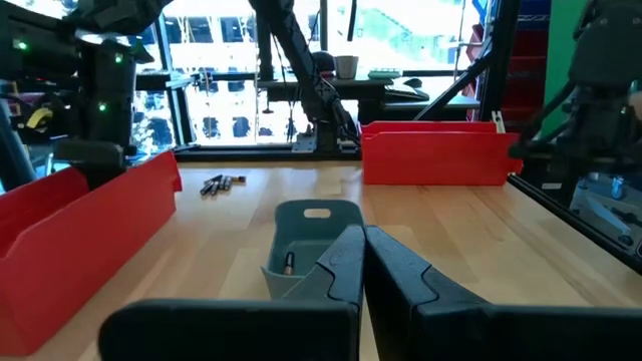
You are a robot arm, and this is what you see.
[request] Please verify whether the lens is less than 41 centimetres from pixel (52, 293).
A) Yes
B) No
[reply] A
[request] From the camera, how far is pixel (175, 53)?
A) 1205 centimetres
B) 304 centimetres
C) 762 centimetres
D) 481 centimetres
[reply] B
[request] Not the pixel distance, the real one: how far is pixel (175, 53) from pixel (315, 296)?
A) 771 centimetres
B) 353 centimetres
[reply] B
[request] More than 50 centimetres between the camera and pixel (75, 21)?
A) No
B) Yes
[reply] A
